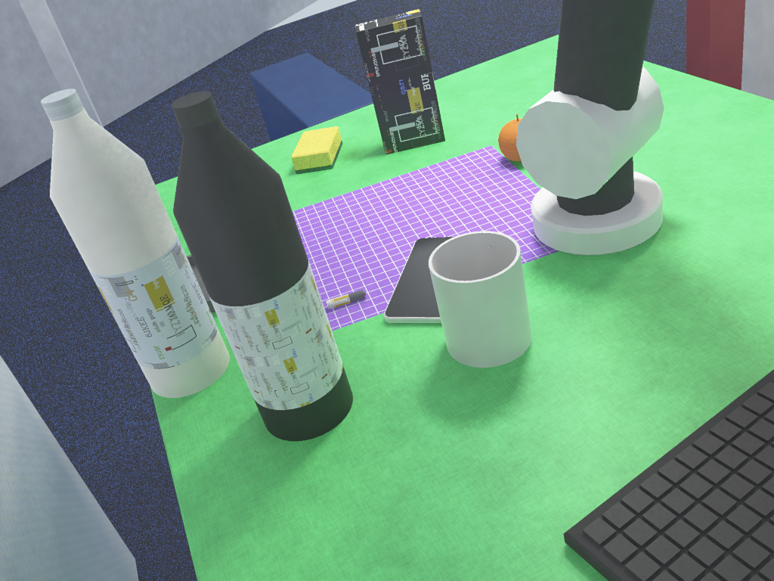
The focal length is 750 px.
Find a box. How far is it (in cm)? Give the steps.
Pixel: (400, 81)
Edges: (387, 16), (417, 147)
Size in pixels = sqrt((417 - 387)^2 + (147 - 16)^2) = 134 px
Actual size ≈ 19.4 cm
Depth = focal length * actual size / size in pixels = 750 * 19.4 / 134 = 108.6 cm
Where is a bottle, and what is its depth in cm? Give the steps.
Pixel: (132, 252)
Edges: (52, 94), (207, 386)
Size in pixels = sqrt((207 - 52)^2 + (386 - 94)^2) = 331 px
Actual size ≈ 31.5 cm
Depth = focal length * actual size / size in pixels = 750 * 31.5 / 331 = 71.4 cm
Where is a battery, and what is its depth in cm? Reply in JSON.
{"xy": [345, 299], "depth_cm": 83.9}
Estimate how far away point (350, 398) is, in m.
0.703
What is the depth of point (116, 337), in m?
2.373
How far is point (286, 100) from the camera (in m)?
2.380
